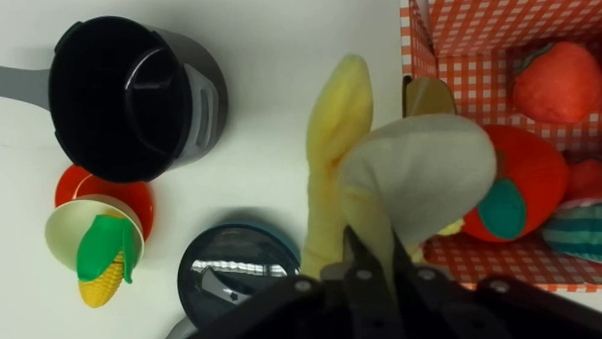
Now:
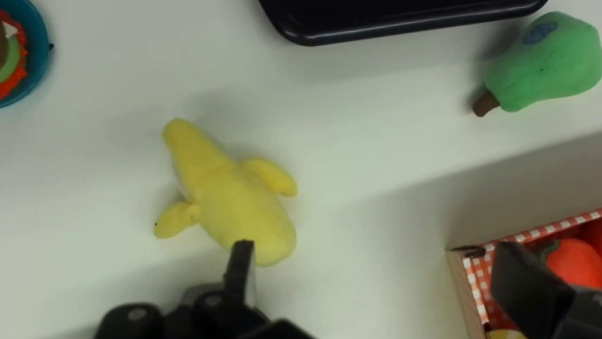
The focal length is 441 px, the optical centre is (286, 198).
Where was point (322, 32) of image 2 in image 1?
out of view
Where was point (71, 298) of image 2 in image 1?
[59, 16]
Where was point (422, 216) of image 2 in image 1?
hidden
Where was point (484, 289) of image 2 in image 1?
[419, 44]
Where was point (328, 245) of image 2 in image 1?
[301, 15]
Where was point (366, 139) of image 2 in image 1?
out of view
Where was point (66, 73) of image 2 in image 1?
out of view
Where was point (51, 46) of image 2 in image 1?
out of view
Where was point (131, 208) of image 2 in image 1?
out of view
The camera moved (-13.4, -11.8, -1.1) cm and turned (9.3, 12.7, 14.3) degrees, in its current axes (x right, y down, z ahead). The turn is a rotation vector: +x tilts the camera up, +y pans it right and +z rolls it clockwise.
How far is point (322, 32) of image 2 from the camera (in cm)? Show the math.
In image 1: out of view, so can't triangulate
Depth by eye ≈ 34.6 cm
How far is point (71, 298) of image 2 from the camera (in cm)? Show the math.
In image 1: (59, 16)
Lens distortion: small
Without the rotation = (59, 16) rotated by (-9.3, -12.7, -14.3) degrees = (-104, 153)
Disparity in x = -104 - 71 = -175 px
Pixels from centre = -104 - 286 = -390 px
Depth = (focal length × move right - pixels from centre × move ahead) / disparity = (441 × (-13.4) - (-390) × (-1.1)) / (-175) = (-5909.4 - 429) / (-175) = -6338.4 / (-175) = 36.2 cm
